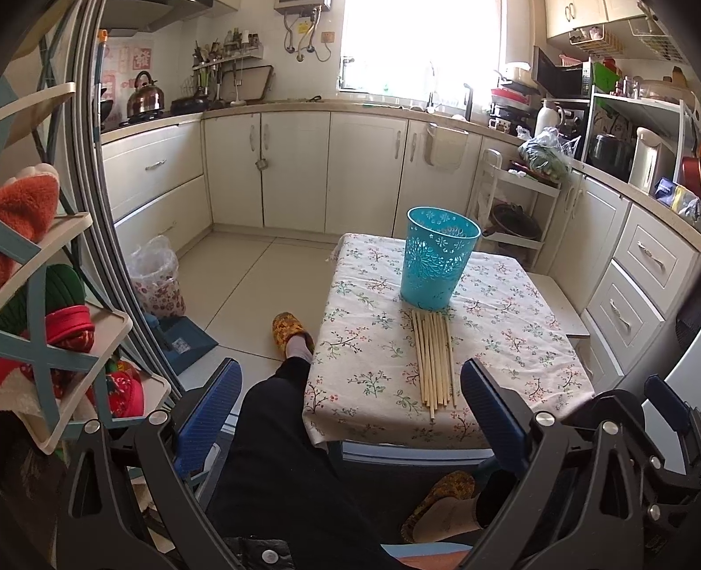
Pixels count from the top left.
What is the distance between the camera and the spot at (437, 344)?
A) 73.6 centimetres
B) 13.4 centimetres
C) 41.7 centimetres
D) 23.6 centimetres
C

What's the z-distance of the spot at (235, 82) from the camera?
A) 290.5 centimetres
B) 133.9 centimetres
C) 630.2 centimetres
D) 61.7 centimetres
B

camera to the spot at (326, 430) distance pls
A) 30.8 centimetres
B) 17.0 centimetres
A

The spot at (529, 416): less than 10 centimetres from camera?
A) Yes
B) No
A

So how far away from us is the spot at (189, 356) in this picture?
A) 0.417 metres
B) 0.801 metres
B

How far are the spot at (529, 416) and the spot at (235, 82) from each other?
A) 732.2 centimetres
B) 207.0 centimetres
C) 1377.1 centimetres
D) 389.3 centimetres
B

